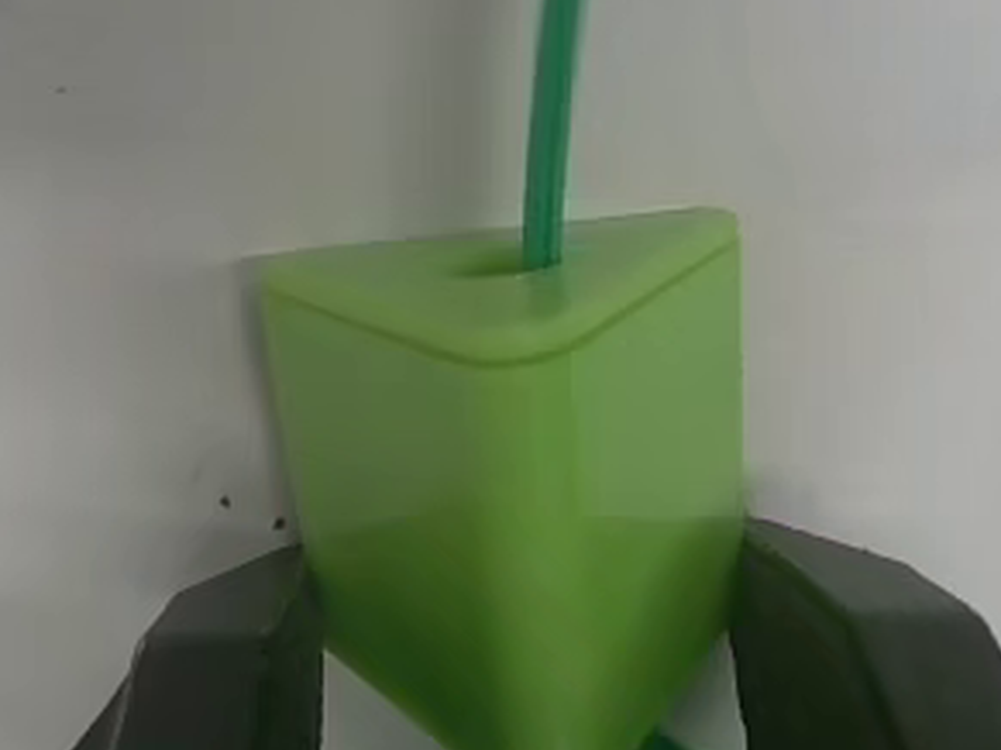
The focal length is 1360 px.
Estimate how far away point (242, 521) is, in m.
0.103
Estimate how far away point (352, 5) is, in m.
0.090
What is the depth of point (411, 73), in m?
0.091
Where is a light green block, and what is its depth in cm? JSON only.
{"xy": [510, 442], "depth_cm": 7.4}
